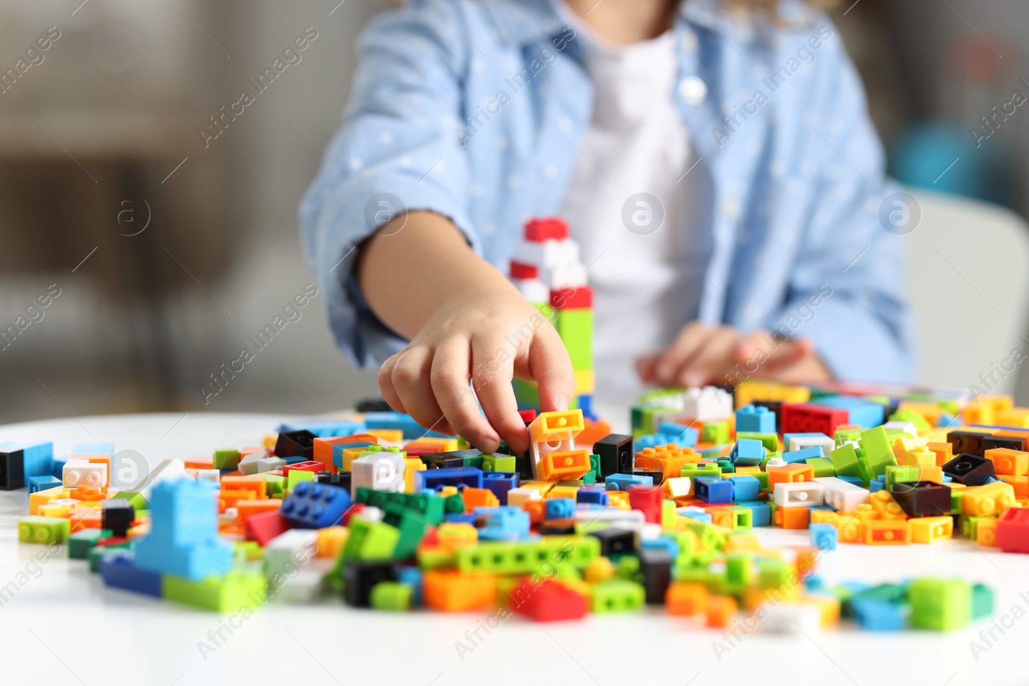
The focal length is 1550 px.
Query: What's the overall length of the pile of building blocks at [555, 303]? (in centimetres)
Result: 7.6
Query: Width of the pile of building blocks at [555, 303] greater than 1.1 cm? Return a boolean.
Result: true
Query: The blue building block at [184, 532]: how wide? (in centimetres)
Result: 2.5
